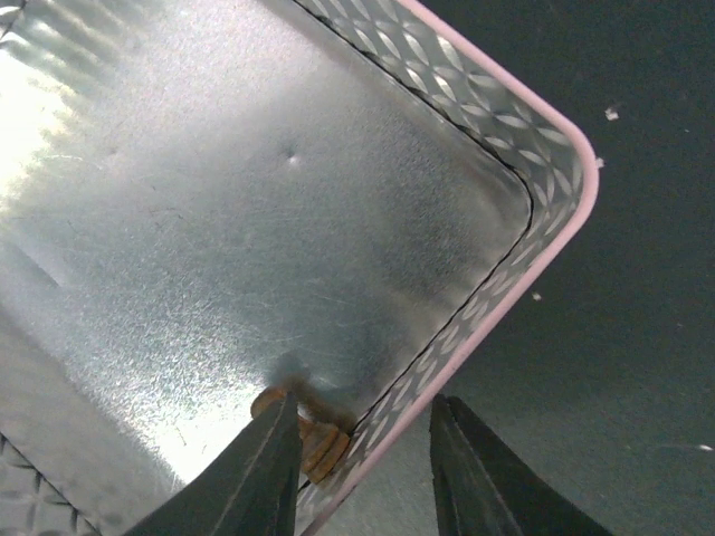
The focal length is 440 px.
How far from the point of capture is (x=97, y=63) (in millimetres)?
143

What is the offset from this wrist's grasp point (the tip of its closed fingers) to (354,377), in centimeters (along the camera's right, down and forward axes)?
(-0.2, -0.1, 3.5)

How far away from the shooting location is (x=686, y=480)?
0.388ft

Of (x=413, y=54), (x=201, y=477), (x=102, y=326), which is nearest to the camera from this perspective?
(x=201, y=477)

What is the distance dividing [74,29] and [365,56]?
9.9cm

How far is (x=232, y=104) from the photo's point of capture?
0.135 metres

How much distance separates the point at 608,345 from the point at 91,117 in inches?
6.88

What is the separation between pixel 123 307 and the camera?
0.462 feet

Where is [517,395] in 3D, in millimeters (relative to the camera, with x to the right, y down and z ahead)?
(47, 36, 125)

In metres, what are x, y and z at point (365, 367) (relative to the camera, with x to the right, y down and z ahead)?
(0.004, 0.029, 0.130)

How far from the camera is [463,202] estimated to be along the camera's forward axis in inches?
4.95

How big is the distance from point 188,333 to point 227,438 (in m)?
0.035

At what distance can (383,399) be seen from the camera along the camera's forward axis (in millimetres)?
124

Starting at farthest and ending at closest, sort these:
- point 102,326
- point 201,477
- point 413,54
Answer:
point 102,326 → point 413,54 → point 201,477

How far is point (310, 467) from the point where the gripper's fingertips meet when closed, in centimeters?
2.8

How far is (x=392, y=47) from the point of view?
0.107 m

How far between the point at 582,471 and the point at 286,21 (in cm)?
15.8

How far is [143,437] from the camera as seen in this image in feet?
0.461

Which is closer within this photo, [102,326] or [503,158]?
[503,158]

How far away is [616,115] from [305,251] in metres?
0.096

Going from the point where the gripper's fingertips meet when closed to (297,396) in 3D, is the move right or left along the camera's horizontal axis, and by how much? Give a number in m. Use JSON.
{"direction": "left", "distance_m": 0.020}

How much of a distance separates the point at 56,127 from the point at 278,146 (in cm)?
7.9

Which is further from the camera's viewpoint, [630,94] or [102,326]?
[102,326]

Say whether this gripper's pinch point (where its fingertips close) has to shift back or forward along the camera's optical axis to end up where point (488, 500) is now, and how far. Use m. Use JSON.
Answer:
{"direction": "back", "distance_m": 0.037}

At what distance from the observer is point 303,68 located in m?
0.132

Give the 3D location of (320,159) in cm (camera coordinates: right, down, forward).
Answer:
(-1.0, -3.3, 13.1)
